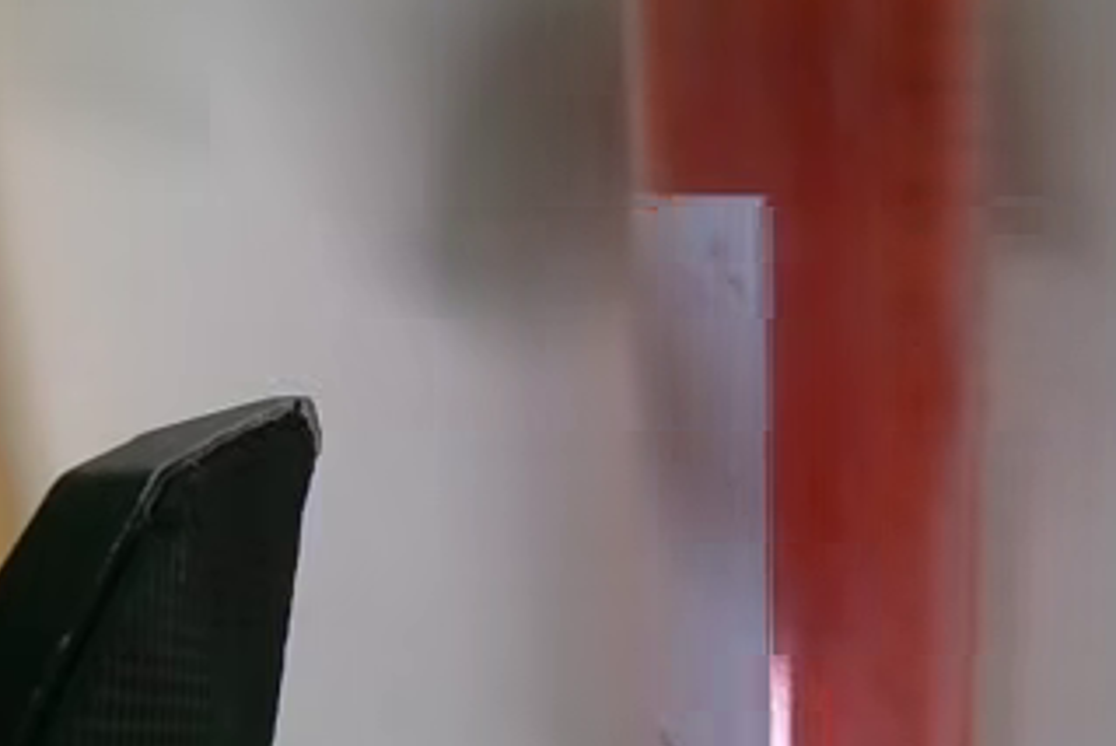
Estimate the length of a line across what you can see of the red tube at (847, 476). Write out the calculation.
Actual size ≈ 2.5 cm
Edge pixels: (659, 476), (974, 476)
Apparent size = 974 - 659 = 315 px
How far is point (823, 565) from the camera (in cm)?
10.1
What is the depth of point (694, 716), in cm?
10.8
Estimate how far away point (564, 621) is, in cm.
12.9
